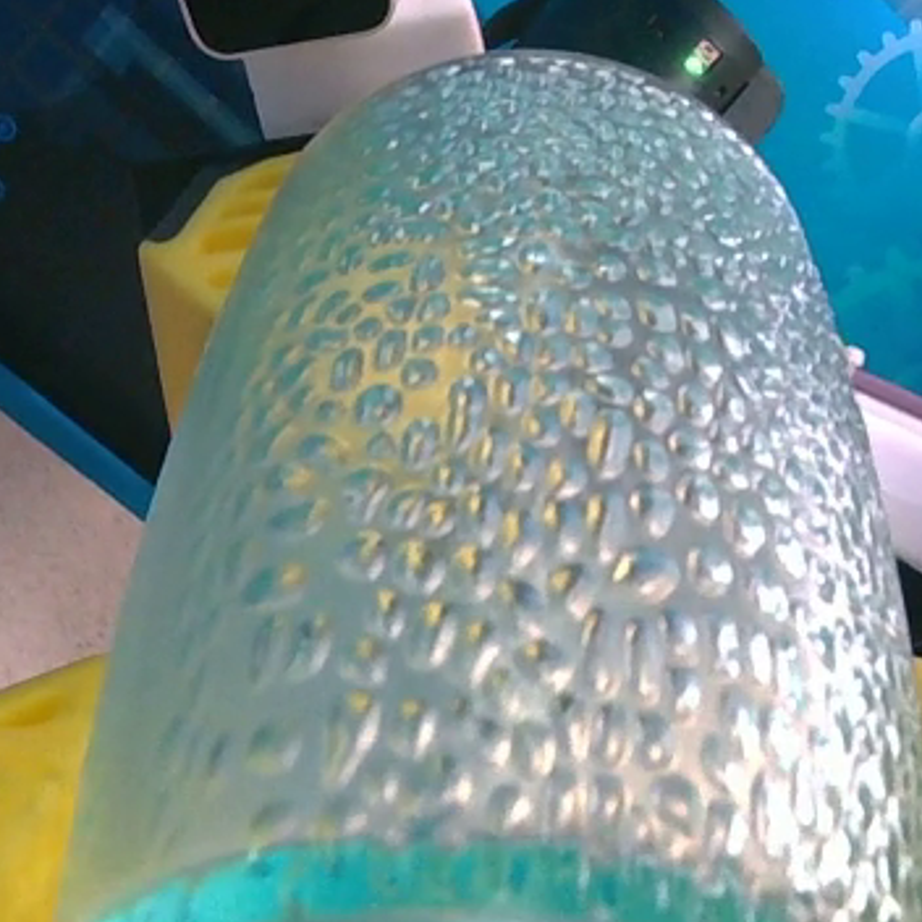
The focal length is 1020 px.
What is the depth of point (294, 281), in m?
0.087
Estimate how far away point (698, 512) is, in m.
0.067
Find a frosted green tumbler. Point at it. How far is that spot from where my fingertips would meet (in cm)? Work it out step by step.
Where the fingertips would meet: at (506, 726), depth ≈ 9.3 cm
Frosted green tumbler: at (512, 661), depth ≈ 5.8 cm
Forward = object depth − fingertip depth = 5.8 − 9.3 = -3.5 cm
Right of the fingertips ≈ 0.0 cm
Down from the fingertips ≈ -1.7 cm
Straight-line distance = √(forward² + right² + down²) = √((-3.5)² + 0.0² + (-1.7)²) = 3.9 cm
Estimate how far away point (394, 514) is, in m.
0.064
